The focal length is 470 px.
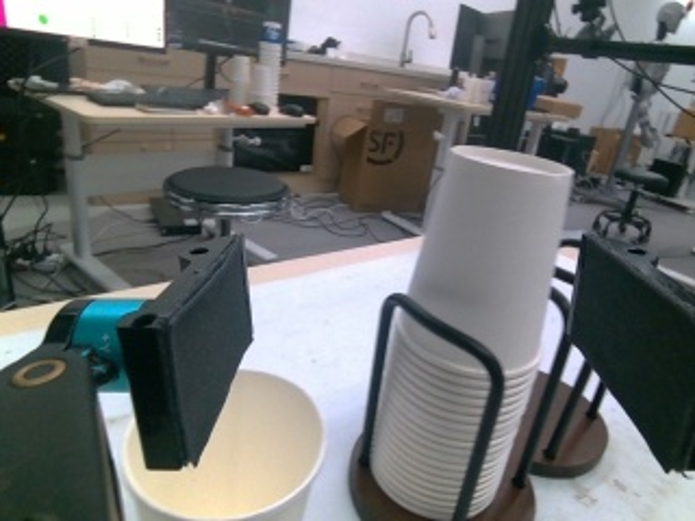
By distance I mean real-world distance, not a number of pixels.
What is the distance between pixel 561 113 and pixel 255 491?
2.772 meters

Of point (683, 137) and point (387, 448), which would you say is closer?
point (387, 448)

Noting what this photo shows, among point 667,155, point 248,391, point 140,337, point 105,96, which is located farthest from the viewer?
point 667,155

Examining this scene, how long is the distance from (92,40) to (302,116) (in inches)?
26.88

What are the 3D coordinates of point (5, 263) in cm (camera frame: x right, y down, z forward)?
(-102.1, 1.0, 144.7)

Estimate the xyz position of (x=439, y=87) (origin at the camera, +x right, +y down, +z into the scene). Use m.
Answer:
(0.658, -1.228, 3.318)

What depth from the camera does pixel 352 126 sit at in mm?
2801

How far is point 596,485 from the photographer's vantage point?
0.290 metres

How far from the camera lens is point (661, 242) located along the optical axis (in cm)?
313.4

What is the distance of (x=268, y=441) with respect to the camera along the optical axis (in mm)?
229

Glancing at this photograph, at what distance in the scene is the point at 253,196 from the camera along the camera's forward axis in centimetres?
116.6

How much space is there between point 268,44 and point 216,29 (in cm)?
21.7

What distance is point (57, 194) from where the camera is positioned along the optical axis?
2383 mm

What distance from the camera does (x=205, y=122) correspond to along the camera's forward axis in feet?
4.681

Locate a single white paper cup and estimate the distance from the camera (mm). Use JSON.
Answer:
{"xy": [224, 456], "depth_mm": 230}

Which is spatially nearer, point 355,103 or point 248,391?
point 248,391

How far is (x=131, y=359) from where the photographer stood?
2.77 inches

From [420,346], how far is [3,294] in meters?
1.623
